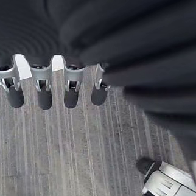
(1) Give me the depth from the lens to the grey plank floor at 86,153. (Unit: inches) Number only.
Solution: 24.7
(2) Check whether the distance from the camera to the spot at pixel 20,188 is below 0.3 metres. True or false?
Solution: False.
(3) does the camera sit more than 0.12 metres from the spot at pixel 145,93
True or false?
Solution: False.
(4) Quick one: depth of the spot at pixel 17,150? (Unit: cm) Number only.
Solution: 68.3
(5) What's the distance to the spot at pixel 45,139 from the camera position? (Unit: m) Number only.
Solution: 0.667
